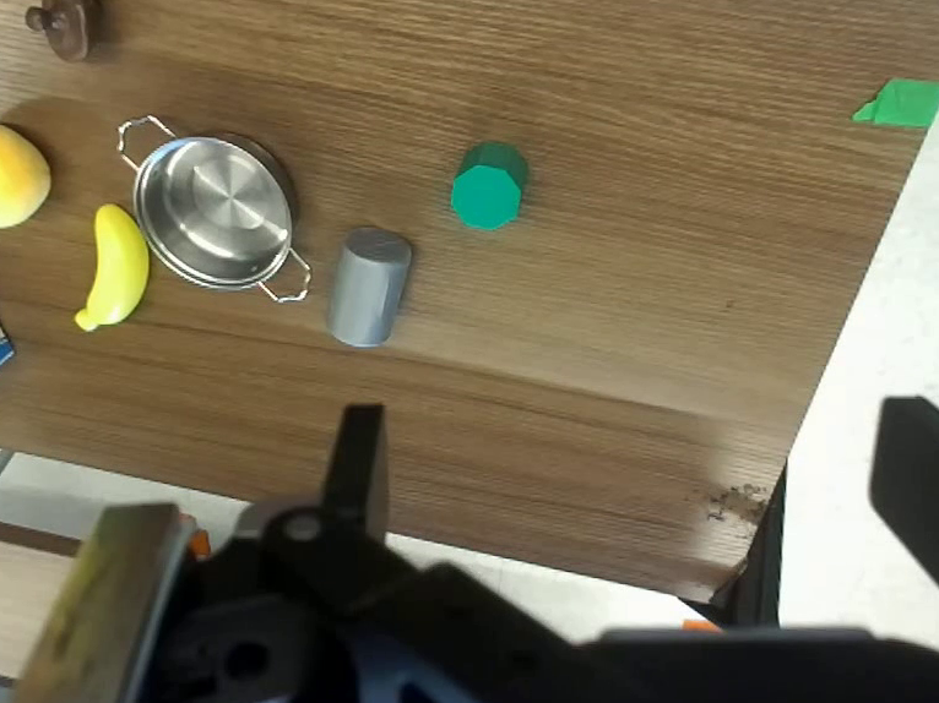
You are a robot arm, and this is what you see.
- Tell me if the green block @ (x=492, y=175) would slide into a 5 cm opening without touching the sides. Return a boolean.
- true
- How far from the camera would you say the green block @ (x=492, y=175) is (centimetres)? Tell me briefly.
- Maybe 48.4 cm.
